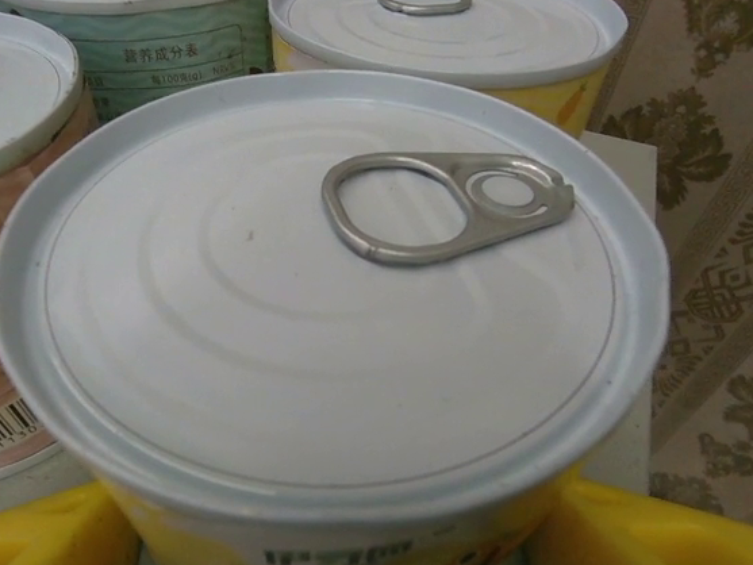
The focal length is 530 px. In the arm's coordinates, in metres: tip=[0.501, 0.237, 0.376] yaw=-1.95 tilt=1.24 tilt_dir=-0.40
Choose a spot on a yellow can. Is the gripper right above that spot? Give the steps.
Yellow can: at (334, 288)
Spot straight below the gripper: (331, 502)
Gap right in the picture ≈ -0.001 m
Gap up in the picture ≈ 0.001 m
Picture right, in the arm's axes = (cos(yaw), sin(yaw)) = (cos(-1.95), sin(-1.95)) = (-0.370, -0.929)
Picture up, in the arm's axes = (-sin(yaw), cos(yaw)) = (0.929, -0.370)
Move = gap right × picture right + gap up × picture up = -0.001 × (-0.370, -0.929) + 0.001 × (0.929, -0.370) = (0.001, 0.001) m
Target = tip + move = (0.501, 0.237) + (0.001, 0.001) = (0.502, 0.238) m
Distance to move = √(0.001² + 0.001²) = 0.001 m
Lined up (within 0.02 m)? 0.001 < 0.02, so yes
